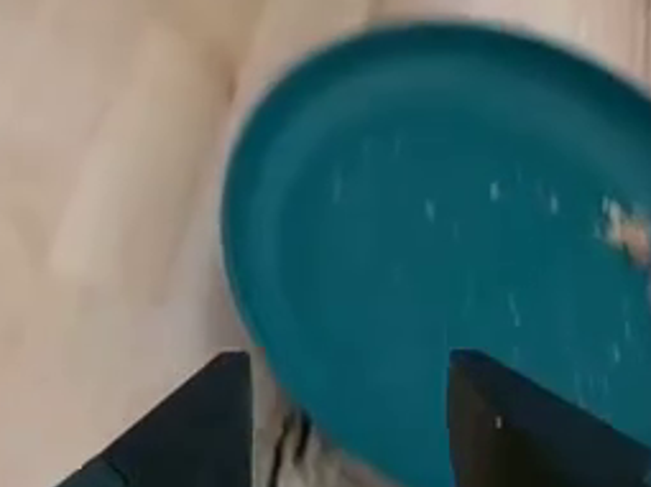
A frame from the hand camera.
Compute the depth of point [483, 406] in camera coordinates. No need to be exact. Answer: Roughly 9 cm from the viewpoint.
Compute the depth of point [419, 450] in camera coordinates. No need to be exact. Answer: Roughly 27 cm from the viewpoint.
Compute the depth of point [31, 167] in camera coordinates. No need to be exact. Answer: Roughly 31 cm from the viewpoint.
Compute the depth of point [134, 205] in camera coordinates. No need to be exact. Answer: Roughly 31 cm from the viewpoint.
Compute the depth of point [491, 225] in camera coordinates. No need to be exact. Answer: Roughly 32 cm from the viewpoint.
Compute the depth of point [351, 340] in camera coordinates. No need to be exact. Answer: Roughly 29 cm from the viewpoint.
